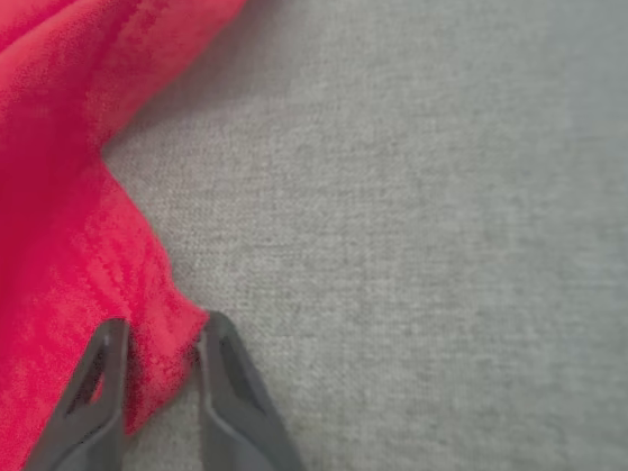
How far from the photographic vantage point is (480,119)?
11.7 centimetres

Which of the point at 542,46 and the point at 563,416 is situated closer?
the point at 563,416

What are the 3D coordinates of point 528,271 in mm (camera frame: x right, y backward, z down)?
(32, -98, 6)

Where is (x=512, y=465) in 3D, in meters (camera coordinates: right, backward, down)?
(0.026, -0.081, 0.031)

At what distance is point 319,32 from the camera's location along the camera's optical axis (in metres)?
0.14

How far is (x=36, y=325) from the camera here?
0.319 feet

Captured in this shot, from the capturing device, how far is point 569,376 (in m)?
0.09

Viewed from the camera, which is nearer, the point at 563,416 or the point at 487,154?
the point at 563,416

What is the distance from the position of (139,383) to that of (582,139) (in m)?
0.09

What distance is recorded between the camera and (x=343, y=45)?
0.14m

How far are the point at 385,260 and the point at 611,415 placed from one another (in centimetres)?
3.8

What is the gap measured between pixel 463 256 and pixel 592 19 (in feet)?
0.20

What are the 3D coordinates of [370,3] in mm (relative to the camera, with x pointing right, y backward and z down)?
(12, -144, -55)

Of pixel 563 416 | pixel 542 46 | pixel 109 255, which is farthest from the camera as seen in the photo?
pixel 542 46

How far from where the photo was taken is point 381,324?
9.5cm

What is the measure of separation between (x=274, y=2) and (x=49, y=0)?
61 millimetres

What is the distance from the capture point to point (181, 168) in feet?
0.40

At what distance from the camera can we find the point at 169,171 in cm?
12.2

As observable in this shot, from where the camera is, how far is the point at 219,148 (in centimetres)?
12.3

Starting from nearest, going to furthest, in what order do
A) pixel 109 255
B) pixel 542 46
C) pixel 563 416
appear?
pixel 563 416 < pixel 109 255 < pixel 542 46

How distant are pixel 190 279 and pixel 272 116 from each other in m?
0.04

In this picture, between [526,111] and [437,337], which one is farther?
[526,111]
